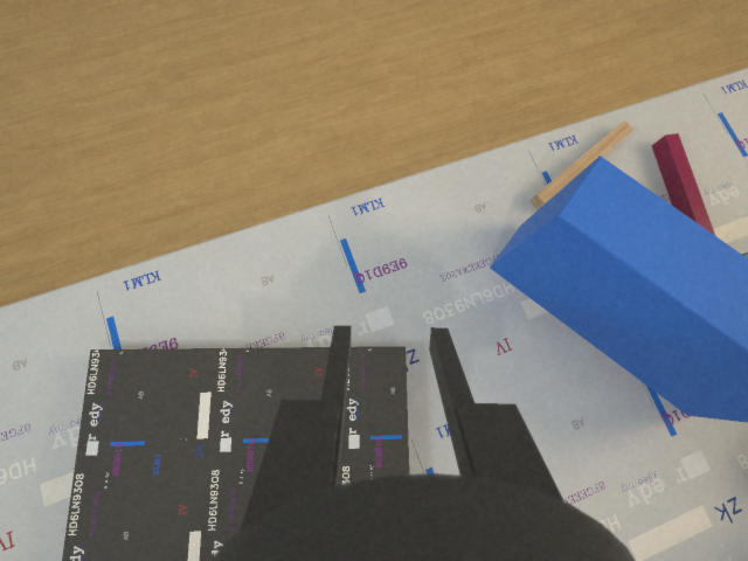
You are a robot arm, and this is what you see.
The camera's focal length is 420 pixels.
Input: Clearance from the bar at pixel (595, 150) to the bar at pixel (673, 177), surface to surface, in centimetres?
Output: 2.4 cm
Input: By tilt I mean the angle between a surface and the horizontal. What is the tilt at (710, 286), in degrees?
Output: 0°
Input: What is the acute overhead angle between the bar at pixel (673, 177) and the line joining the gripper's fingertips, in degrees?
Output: 79°
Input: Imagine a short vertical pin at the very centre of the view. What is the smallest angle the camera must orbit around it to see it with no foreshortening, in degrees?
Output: 77°
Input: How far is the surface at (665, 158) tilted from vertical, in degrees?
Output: 1°
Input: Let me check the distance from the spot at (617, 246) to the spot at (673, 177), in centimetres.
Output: 18.1 cm
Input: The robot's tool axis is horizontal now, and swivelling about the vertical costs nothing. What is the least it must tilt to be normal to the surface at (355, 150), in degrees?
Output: 90°
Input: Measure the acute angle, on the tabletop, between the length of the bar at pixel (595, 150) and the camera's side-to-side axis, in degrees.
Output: 40°
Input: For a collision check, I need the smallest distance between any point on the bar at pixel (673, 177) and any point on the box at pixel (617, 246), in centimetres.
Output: 6.6 cm
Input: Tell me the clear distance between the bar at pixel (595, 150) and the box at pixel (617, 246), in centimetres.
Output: 2.0 cm
